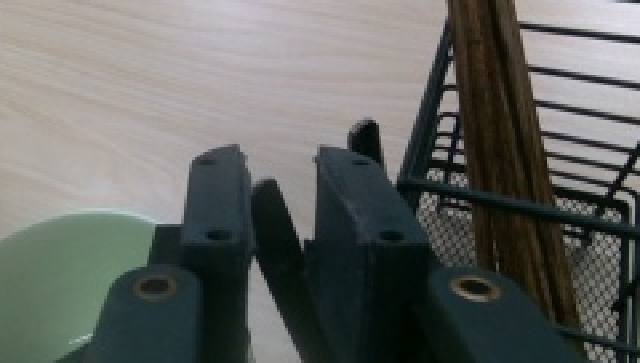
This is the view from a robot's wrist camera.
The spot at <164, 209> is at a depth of 29.7 cm.
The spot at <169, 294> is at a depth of 6.6 cm.
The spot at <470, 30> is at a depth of 16.9 cm.
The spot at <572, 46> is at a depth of 35.1 cm.
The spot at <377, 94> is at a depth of 33.7 cm.
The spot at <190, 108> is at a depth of 33.8 cm.
